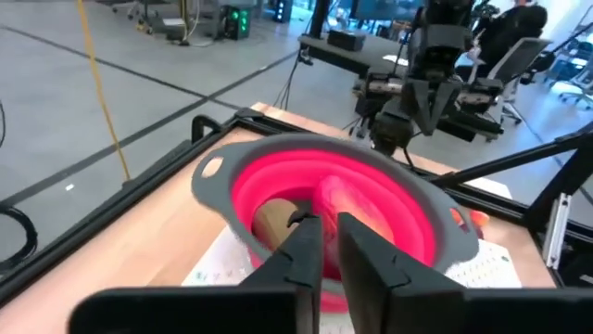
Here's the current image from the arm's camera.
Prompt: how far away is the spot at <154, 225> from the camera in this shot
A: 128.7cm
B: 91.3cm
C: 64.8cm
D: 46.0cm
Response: D

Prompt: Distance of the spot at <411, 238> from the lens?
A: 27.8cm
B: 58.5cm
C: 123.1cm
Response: A

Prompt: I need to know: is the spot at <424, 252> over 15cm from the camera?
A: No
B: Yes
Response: B

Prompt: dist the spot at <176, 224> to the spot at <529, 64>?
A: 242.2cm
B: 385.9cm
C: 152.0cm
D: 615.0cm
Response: B

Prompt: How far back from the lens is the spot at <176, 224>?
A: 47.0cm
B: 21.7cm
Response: A

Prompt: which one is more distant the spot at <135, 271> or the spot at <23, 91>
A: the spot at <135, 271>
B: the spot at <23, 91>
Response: B

